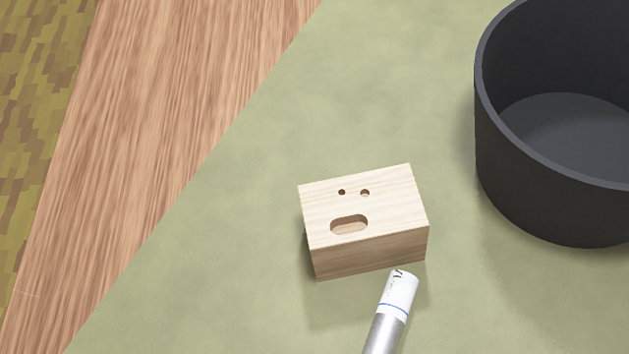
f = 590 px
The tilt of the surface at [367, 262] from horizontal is 90°.
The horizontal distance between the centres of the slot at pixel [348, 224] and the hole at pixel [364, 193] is 23 mm.
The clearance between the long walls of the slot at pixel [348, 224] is 11 mm.
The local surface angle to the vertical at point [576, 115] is 90°.
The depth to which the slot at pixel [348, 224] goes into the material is 10 mm.
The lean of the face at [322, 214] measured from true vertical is 90°.
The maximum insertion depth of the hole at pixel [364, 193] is 5 mm.
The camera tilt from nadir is 32°.
